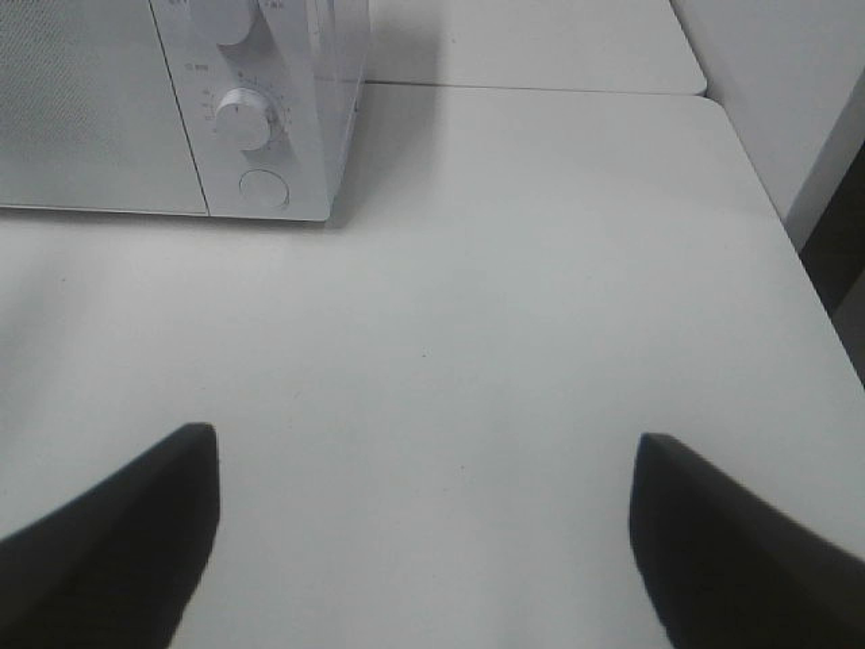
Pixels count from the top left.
**distance from fingertips to the microwave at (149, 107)?
[A] 41.5 cm
[B] 11.8 cm
[C] 22.1 cm**
A

